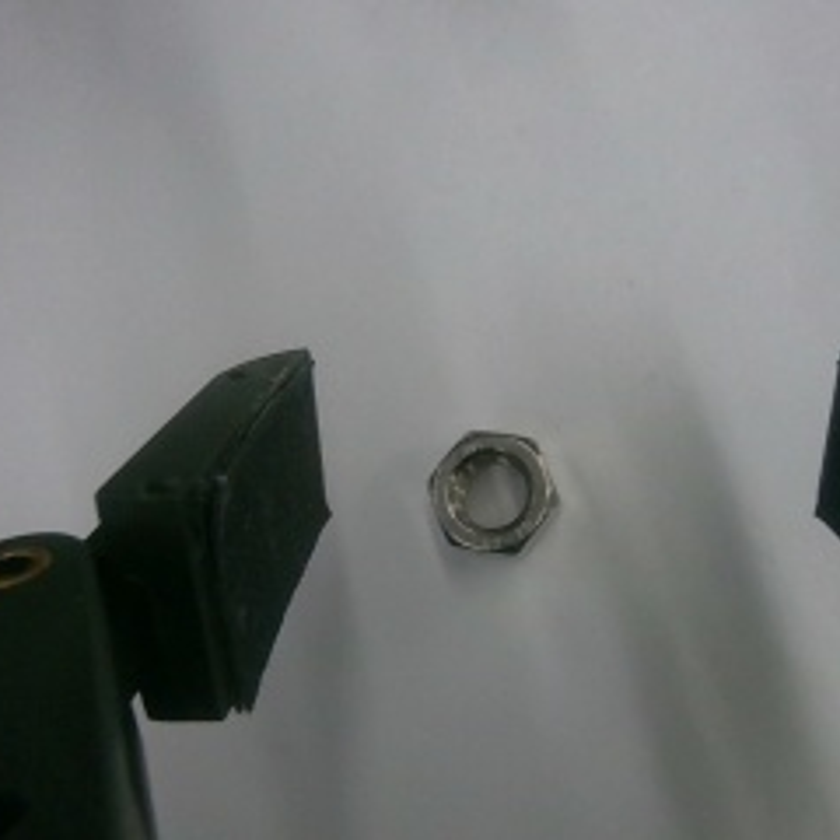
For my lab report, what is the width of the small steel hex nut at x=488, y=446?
about 2.1 centimetres
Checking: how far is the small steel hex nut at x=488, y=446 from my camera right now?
about 13.3 centimetres
